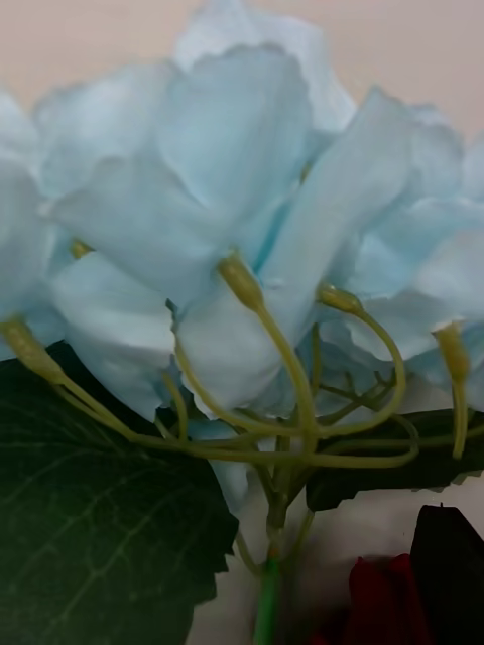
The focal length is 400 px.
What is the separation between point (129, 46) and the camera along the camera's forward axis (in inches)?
5.63

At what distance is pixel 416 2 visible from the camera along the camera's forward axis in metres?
0.155

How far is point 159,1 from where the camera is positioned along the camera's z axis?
14.5 cm

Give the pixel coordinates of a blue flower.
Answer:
(222, 203)

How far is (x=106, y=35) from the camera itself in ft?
0.468

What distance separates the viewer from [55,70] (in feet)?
0.462

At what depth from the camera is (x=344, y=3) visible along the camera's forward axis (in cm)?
15.2
